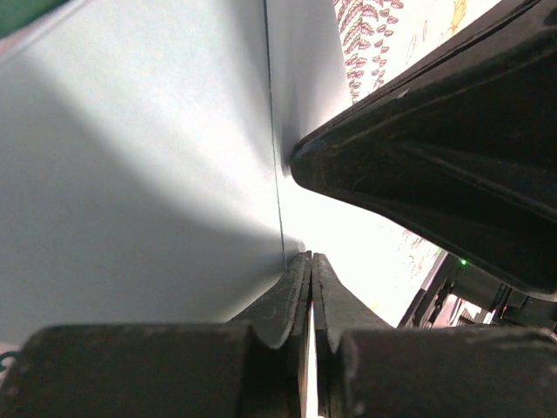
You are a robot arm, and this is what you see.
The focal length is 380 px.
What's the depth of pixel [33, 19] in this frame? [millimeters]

Its depth is about 59 mm.

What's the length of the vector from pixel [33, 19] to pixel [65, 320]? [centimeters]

Roughly 5.6 cm.

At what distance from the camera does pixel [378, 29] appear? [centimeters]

Estimated at 13.3 cm.

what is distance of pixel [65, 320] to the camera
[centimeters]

8.1 cm.

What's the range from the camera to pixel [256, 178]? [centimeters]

Around 10.9 cm.

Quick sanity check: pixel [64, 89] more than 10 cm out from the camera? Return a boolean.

false

